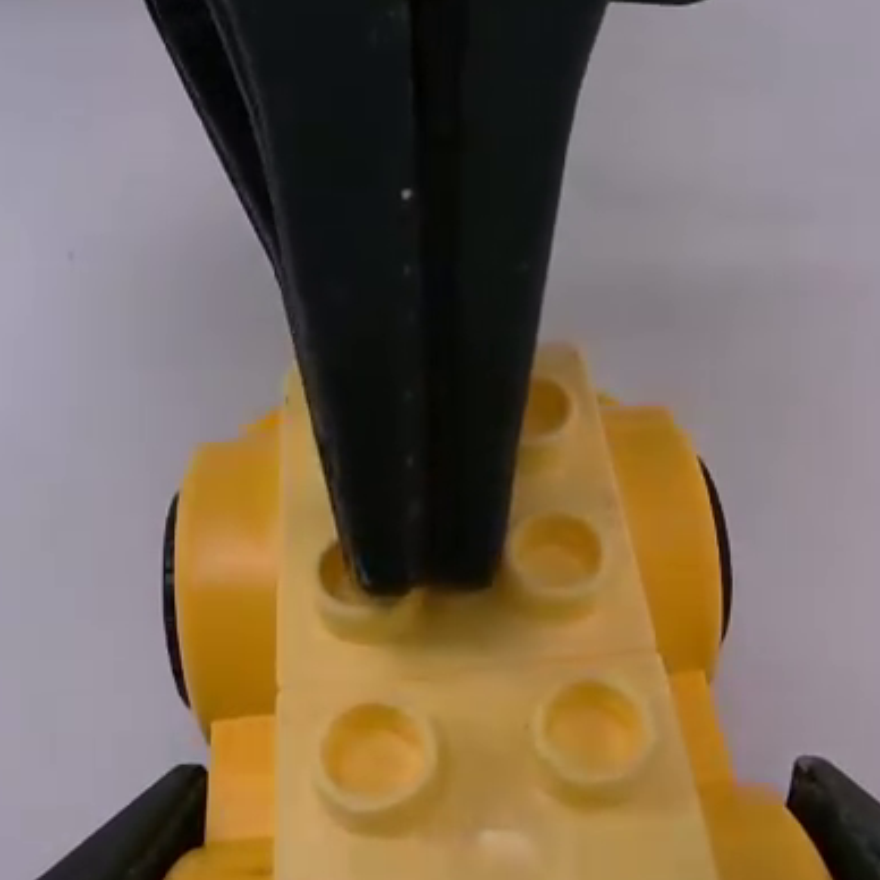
need to line the fingers up with the car, which way, left or right? Format: JSON -> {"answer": "left"}
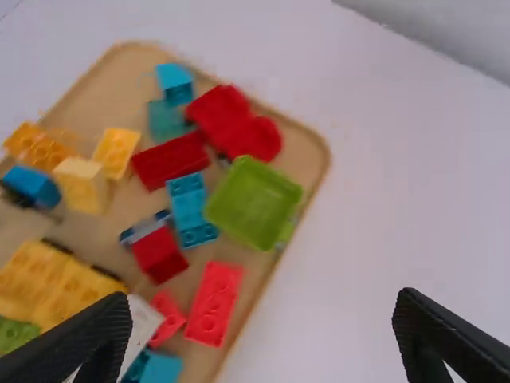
need to line the fingers up with the pale yellow block, which way, left or right? Format: JSON -> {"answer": "left"}
